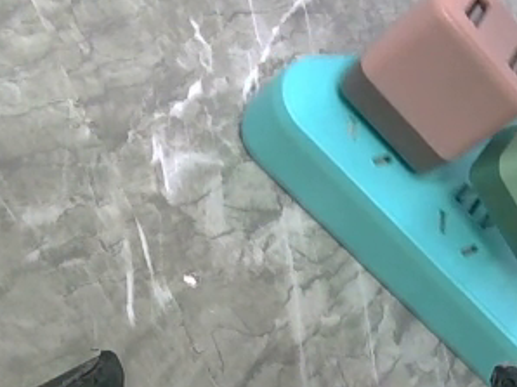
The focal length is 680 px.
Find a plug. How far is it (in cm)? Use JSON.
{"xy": [455, 70], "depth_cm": 17.9}
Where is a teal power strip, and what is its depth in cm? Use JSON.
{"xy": [420, 231], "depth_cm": 21.3}
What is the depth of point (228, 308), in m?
0.200
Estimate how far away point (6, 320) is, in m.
0.161
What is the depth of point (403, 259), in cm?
21.9
